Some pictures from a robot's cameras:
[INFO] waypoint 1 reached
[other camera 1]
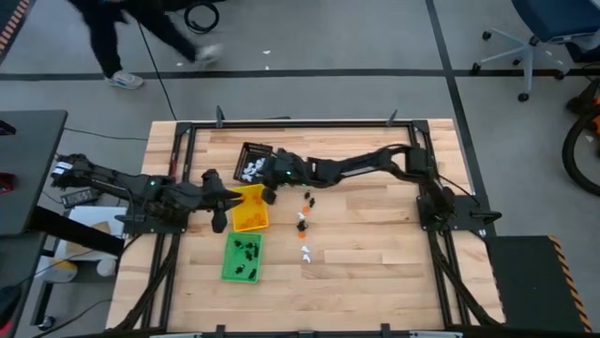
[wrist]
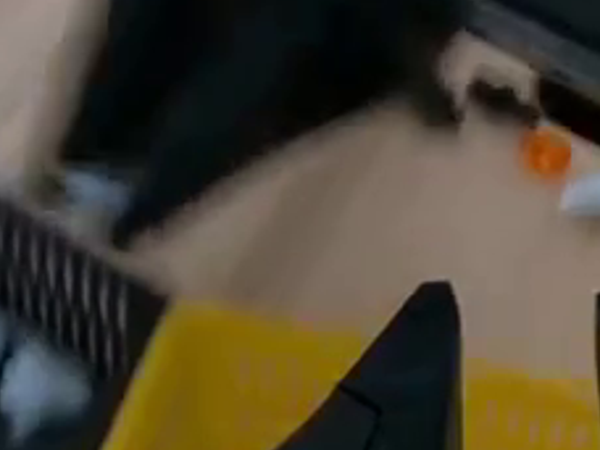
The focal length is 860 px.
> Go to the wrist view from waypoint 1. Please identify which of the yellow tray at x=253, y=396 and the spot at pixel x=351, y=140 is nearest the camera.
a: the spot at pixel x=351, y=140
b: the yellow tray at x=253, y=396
b
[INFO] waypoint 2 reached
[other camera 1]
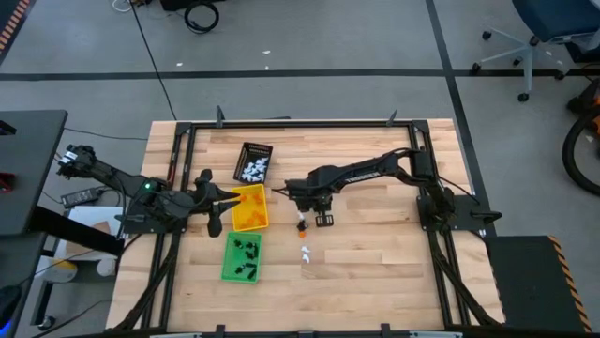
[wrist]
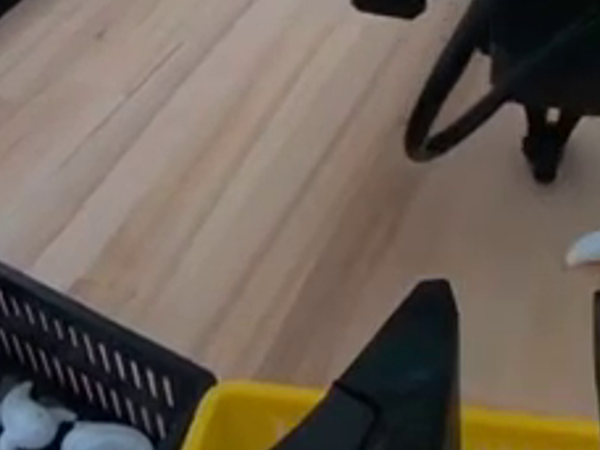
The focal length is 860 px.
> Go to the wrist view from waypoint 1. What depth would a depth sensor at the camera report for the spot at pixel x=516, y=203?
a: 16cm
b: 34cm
b
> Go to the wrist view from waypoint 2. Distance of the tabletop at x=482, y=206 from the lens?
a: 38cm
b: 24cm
a
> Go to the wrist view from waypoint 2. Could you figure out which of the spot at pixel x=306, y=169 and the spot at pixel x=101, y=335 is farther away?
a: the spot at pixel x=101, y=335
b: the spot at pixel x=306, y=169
b
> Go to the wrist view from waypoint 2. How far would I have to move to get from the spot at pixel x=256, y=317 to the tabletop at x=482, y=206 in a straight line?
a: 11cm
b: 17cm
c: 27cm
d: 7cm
a
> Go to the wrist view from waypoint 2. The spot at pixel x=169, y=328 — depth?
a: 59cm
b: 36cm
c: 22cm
b
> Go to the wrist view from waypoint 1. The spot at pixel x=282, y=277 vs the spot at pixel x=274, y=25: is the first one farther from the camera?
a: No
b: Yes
b
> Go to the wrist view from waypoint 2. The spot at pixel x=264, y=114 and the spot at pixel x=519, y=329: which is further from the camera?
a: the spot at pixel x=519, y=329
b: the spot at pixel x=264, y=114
b
